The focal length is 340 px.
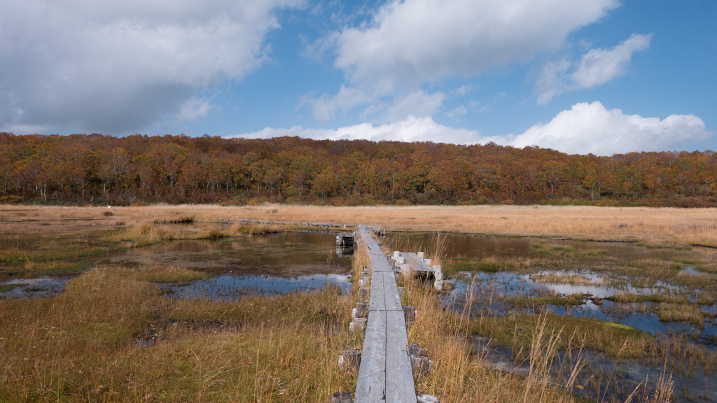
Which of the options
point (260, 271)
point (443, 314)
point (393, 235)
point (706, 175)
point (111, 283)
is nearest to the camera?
point (443, 314)

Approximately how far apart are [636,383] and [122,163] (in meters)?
94.0

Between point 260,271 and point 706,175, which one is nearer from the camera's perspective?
point 260,271

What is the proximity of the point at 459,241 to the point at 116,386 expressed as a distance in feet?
61.0

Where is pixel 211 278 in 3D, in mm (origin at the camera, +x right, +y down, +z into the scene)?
(-4764, 2501, 10930)

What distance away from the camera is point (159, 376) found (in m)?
3.97

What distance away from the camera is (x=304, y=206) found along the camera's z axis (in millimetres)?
59812

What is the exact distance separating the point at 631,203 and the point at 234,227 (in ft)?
225

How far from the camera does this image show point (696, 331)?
6.29 meters

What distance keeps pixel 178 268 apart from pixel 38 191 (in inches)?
3110

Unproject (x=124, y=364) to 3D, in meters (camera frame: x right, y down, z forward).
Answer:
(-2.91, 2.03, 4.20)

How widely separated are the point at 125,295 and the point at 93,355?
4.23m

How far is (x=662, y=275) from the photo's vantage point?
35.8 feet

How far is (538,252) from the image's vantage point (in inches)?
624

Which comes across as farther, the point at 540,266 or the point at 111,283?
the point at 540,266

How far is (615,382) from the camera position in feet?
14.9

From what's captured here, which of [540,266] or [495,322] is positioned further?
[540,266]

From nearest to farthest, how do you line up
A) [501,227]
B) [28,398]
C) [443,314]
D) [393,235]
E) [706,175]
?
[28,398] → [443,314] → [393,235] → [501,227] → [706,175]

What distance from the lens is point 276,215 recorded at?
38.8m

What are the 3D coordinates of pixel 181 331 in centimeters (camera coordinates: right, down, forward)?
(-314, 232, 600)

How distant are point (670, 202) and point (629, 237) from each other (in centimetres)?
5142

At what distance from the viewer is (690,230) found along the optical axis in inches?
832

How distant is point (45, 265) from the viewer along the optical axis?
38.9ft
